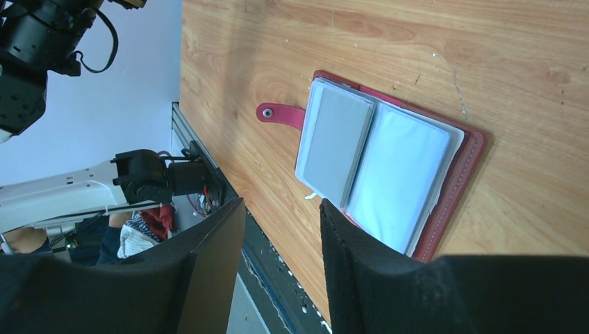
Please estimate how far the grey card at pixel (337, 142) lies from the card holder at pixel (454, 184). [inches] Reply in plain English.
The segment joining the grey card at pixel (337, 142) and the card holder at pixel (454, 184) has a length of 3.7 in.

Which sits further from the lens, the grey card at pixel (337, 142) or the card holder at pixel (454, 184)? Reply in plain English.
Between the grey card at pixel (337, 142) and the card holder at pixel (454, 184), the one that lies farther from the camera is the grey card.

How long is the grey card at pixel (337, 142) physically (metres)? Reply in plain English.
At full length, the grey card at pixel (337, 142) measures close to 0.089 m.

